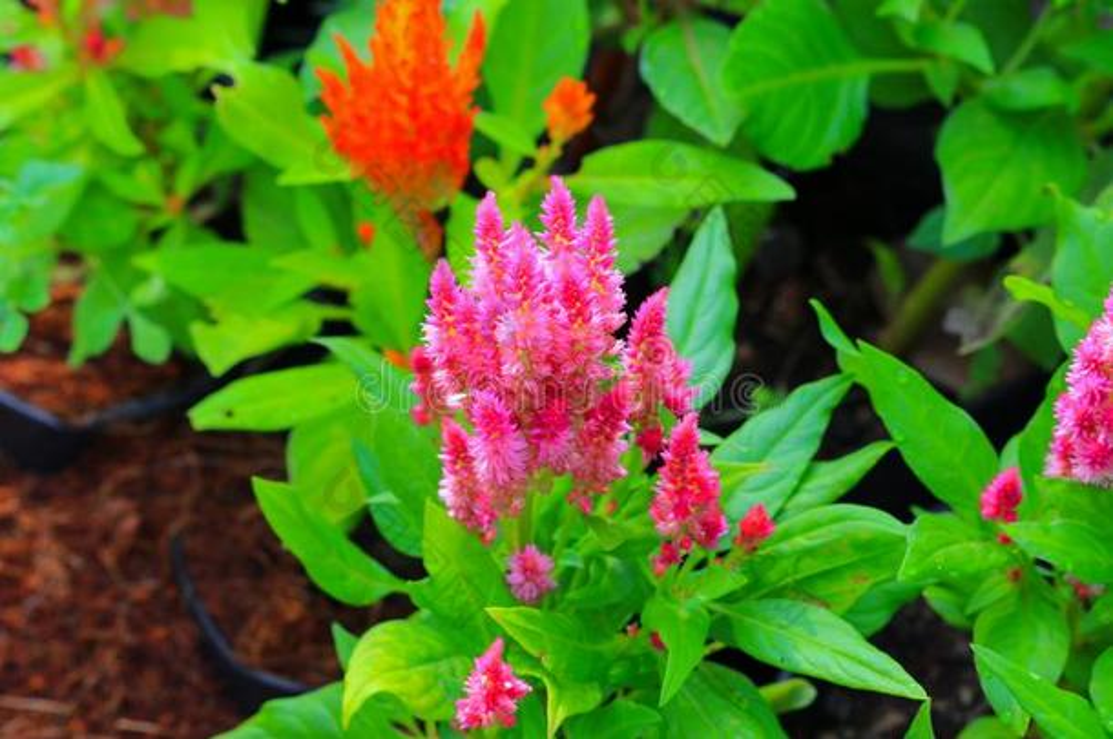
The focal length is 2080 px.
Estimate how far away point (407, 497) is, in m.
0.707
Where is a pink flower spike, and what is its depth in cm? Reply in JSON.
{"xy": [688, 491], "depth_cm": 63.6}
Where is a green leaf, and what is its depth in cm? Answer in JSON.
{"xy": [674, 176], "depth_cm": 84.6}
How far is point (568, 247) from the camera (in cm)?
61.2
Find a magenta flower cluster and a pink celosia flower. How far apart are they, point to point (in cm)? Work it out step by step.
Magenta flower cluster: at (540, 365), depth ≈ 60.6 cm
Pink celosia flower: at (655, 371), depth ≈ 63.5 cm
Gap in the image plane ≈ 3.5 cm
Depth gap = 63.5 − 60.6 = 2.9 cm
Distance = √(gap in the image plane² + depth gap²) = √(3.5² + 2.9²) = 4.5 cm
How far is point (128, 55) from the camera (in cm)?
93.9
